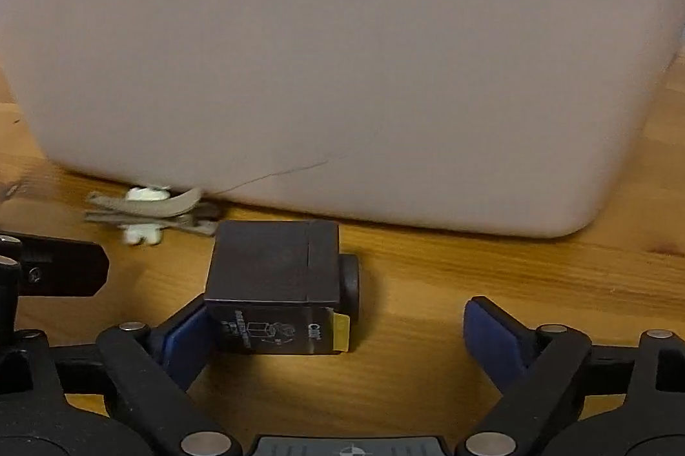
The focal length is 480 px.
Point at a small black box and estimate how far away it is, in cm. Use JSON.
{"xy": [281, 291], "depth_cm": 12.1}
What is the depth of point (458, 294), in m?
0.17
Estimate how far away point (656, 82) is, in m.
0.13
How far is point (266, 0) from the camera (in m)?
0.12
